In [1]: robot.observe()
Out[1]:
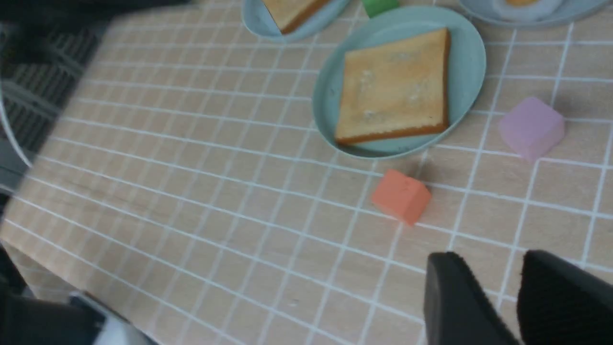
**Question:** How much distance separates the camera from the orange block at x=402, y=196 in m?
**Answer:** 0.381 m.

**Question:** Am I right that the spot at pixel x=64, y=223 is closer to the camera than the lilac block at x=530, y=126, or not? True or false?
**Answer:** False.

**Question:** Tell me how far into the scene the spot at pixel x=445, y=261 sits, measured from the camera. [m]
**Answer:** 0.103 m.

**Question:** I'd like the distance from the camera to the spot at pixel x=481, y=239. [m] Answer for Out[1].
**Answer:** 0.367 m.

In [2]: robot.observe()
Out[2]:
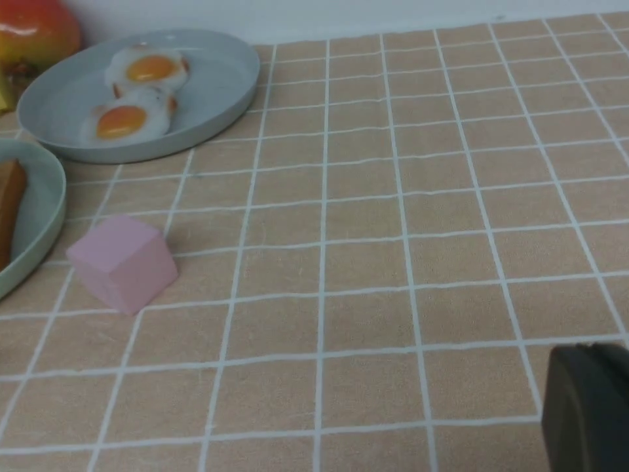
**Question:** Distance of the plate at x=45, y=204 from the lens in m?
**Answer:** 0.395 m.

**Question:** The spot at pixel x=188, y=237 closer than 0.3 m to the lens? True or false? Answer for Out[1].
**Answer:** False.

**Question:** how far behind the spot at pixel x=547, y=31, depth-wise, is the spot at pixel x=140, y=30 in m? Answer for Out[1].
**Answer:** 0.392 m.

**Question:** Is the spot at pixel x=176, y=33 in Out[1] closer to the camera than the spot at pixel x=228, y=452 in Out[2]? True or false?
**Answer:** False.

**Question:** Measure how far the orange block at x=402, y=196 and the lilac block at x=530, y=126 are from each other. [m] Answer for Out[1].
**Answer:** 0.117 m.

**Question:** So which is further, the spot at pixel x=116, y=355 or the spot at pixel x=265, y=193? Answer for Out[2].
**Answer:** The spot at pixel x=265, y=193.

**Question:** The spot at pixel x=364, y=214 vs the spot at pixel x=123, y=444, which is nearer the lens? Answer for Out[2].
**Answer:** The spot at pixel x=123, y=444.

